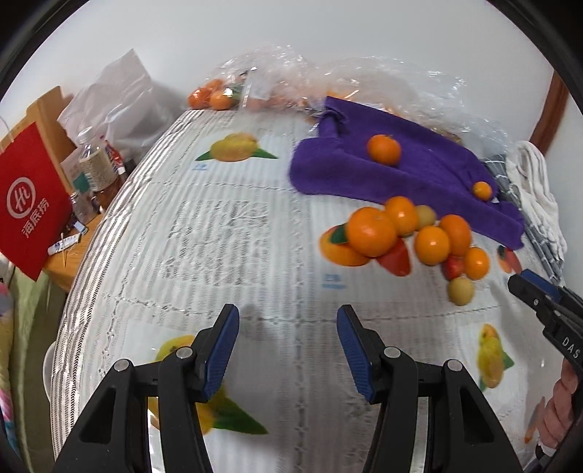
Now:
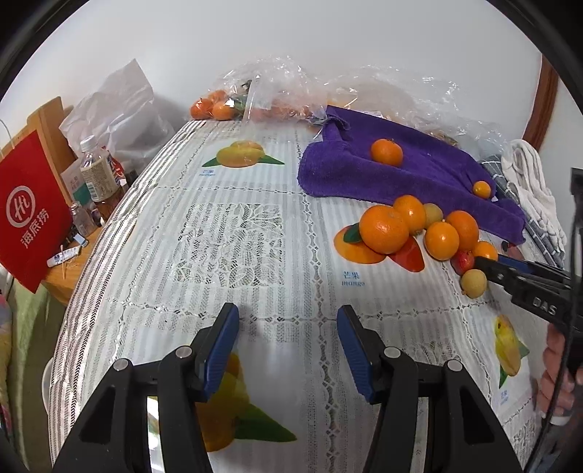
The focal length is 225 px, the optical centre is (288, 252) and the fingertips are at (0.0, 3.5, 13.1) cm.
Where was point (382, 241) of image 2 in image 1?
[367, 244]
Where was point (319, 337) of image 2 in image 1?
[295, 338]
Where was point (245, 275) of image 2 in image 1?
[228, 274]
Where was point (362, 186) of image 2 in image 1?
[354, 185]
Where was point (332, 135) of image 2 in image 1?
[327, 130]
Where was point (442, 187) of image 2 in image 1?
[437, 189]
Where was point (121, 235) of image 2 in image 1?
[116, 232]
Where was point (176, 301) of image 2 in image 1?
[164, 297]
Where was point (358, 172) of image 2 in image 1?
[350, 170]
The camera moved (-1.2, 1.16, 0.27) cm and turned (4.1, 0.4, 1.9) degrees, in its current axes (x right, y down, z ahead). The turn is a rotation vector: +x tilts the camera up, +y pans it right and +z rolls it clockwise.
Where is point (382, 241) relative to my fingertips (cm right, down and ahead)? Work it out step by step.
In image 1: (367, 244)
Lens distortion: too large to triangulate
Estimated depth: about 15.2 cm
Right of the camera: about 6.8 cm
Down from the camera: about -0.8 cm
From the fingertips = (right, down, depth) - fingertips = (6.8, -0.8, 15.2) - (0.0, 3.5, 13.1) = (6.8, -4.3, 2.1) cm
Would the fingertips close on that exact spot? no
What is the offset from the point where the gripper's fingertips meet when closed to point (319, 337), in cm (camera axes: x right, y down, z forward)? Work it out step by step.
In image 1: (295, 338)
Lens distortion: small
Without the rotation = (295, 338) rotated by (-4.1, -0.4, -1.9) degrees = (297, 357)
Shift in x = 297 - 319 = -22 px
Pixels from centre = 297 - 288 = 9 px
Depth = (focal length * move right - pixels from centre * move ahead) / shift = (225 * (-1.2) - 9 * 0.27) / (-22) = (-270 - 2.43) / (-22) = -272.43 / (-22) = 12.4 cm
Right of the camera: about 1.8 cm
Down from the camera: about 4.9 cm
From the fingertips = (right, down, depth) - fingertips = (1.8, 4.9, 12.4) - (0.0, 3.5, 13.1) = (1.8, 1.4, -0.7) cm
Would the fingertips close on that exact spot? maybe
